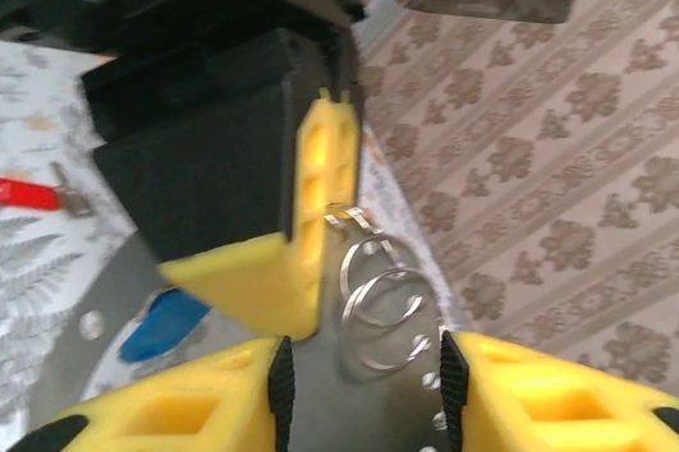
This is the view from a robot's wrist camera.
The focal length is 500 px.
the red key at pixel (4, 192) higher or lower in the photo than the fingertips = higher
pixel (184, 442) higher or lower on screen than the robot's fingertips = lower
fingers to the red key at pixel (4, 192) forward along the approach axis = 23 centimeters
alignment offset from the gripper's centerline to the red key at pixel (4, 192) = left by 24 centimeters and down by 9 centimeters
